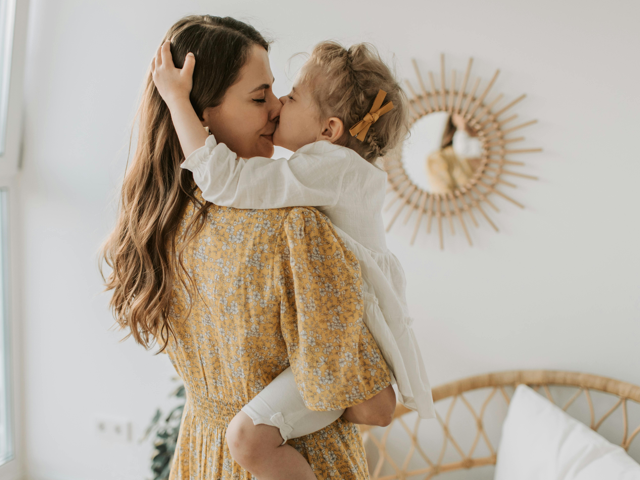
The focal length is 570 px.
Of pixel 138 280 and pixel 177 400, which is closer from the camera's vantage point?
pixel 138 280

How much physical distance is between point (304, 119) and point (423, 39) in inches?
45.9

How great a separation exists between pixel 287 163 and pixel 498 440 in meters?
1.64

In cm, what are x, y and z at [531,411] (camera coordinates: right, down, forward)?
(69, 56, 190)

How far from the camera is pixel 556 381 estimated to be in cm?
196

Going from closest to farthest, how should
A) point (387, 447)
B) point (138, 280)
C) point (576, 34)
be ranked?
point (138, 280) < point (576, 34) < point (387, 447)

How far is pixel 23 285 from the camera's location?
8.58 feet

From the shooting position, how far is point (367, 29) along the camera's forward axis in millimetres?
2059

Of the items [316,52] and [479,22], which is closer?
[316,52]

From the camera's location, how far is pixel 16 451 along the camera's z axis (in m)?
2.66

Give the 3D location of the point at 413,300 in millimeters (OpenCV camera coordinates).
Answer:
(348, 227, 2135)

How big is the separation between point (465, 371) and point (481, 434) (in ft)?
0.76

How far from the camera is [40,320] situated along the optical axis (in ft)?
8.55

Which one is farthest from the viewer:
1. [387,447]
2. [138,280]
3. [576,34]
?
[387,447]

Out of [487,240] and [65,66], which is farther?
[65,66]

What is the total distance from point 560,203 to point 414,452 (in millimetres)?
1066

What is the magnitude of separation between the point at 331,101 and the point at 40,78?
6.41ft

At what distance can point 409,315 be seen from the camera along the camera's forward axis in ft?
3.53

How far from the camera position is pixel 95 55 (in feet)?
7.76

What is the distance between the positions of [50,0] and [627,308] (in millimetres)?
2546

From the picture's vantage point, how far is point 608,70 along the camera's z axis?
6.09 feet

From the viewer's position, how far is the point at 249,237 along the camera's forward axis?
2.74 ft

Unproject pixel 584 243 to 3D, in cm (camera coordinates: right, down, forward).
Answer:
(88, 1, 194)
